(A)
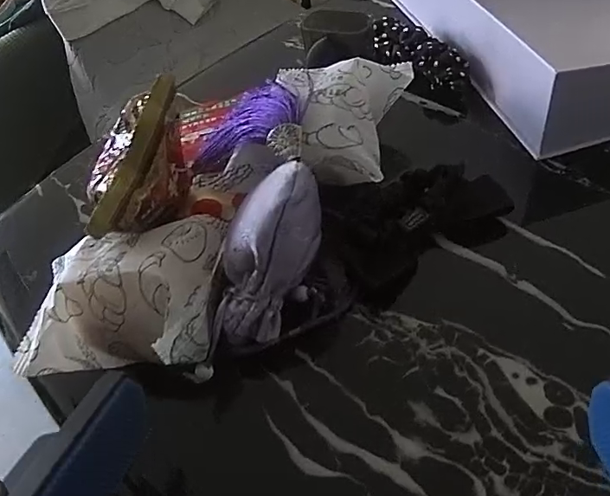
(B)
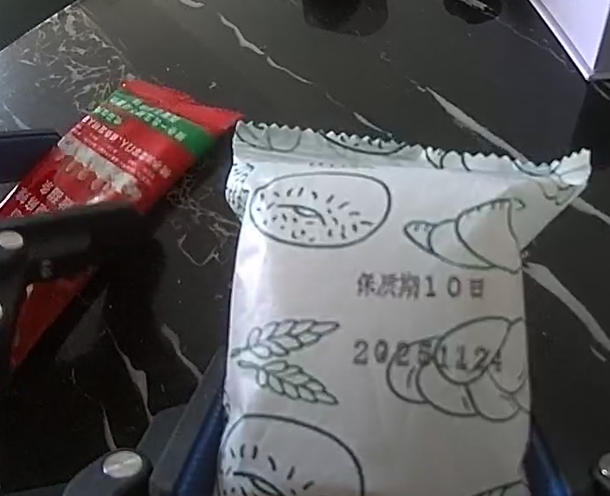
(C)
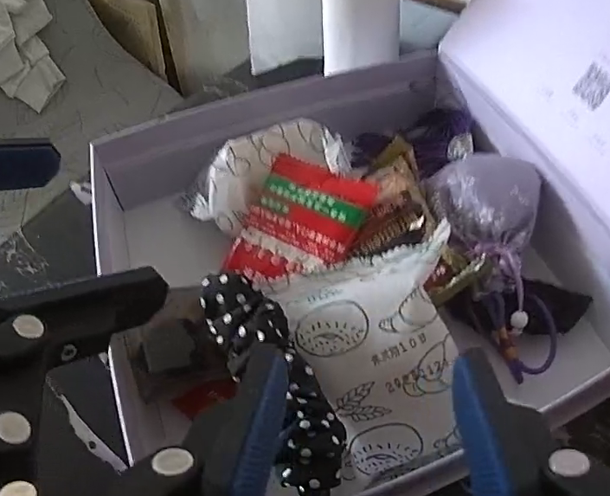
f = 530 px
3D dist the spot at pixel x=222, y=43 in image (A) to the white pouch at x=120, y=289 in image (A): 32.5 in
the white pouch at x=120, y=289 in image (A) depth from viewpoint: 8.0 in
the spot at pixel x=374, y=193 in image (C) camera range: 9.6 in
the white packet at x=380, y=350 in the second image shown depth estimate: 3.3 in
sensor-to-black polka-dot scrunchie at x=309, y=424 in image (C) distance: 6.4 in
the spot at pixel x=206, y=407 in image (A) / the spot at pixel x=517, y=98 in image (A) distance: 9.2 in
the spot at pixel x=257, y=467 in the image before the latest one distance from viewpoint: 3.2 in
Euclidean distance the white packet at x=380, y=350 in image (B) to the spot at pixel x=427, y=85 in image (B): 5.1 in
